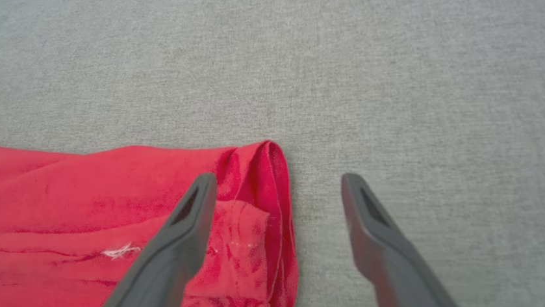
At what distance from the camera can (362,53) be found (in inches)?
7.92

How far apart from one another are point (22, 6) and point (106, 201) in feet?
1.03

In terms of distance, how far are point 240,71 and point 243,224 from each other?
11.4 centimetres

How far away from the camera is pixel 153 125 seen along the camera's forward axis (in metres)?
0.21

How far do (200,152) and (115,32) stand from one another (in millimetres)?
167

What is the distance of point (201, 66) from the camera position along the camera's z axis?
0.23 metres

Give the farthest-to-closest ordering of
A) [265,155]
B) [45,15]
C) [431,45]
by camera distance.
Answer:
[45,15] > [431,45] > [265,155]

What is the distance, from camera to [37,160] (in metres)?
0.21

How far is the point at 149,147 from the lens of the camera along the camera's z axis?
19.3cm

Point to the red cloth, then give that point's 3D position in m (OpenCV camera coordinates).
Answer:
(56,194), at (-0.130, 0.024, 0.189)

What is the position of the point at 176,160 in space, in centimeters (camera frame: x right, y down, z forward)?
(-5.4, 0.4, 17.7)

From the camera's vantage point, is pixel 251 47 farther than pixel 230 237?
Yes

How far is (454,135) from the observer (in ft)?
0.54

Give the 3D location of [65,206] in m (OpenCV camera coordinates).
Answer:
(-0.123, 0.031, 0.185)

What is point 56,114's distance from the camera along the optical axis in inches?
9.27

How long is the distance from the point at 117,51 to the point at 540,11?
0.30 meters

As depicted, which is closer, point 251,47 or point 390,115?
point 390,115

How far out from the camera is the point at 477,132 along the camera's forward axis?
0.537 feet
